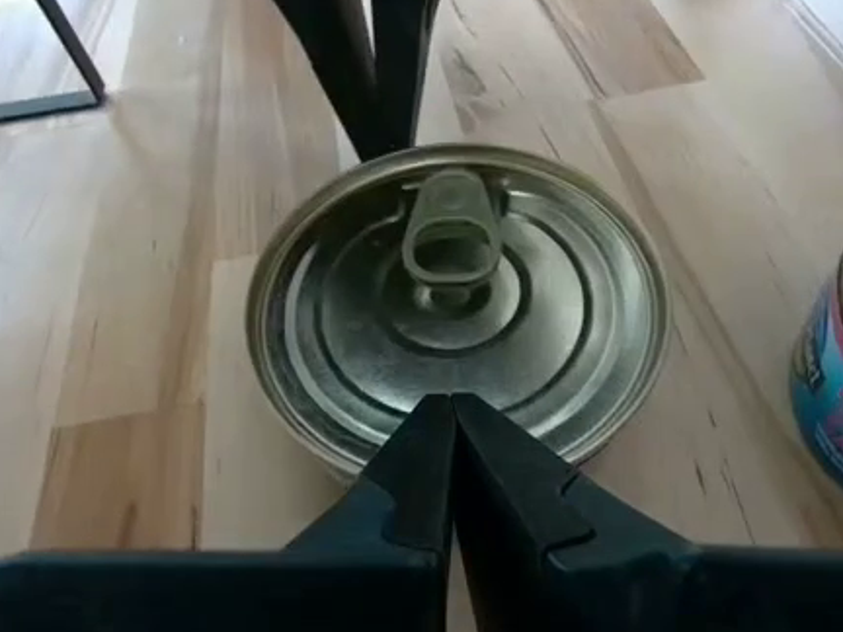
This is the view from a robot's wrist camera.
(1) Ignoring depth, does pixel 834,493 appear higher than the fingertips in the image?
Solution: No
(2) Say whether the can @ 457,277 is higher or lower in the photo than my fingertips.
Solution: Higher
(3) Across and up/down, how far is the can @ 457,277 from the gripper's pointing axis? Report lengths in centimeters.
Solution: 0.1 cm right, 2.1 cm up
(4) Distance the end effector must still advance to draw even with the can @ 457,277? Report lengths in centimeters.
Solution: 2.0 cm
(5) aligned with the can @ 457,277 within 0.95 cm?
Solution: No
